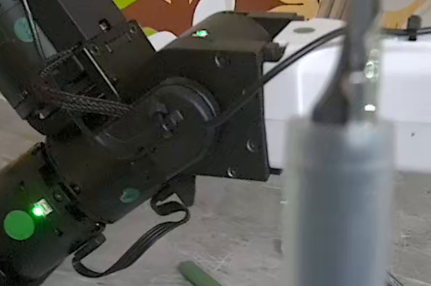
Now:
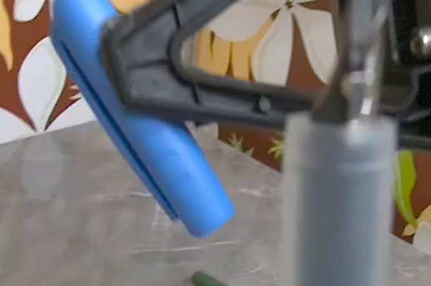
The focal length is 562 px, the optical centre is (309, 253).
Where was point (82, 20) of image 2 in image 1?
moved
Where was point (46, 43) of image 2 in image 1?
out of view
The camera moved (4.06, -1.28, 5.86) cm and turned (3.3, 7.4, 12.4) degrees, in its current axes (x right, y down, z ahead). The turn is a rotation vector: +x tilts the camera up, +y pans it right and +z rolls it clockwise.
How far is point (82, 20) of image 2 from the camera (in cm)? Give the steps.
Match in image 1: it moved, so can't triangulate
Depth by eye ~ 11.6 cm
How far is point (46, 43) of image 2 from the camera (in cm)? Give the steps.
Match in image 1: out of view, so can't triangulate
Depth by eye ~ 63.8 cm
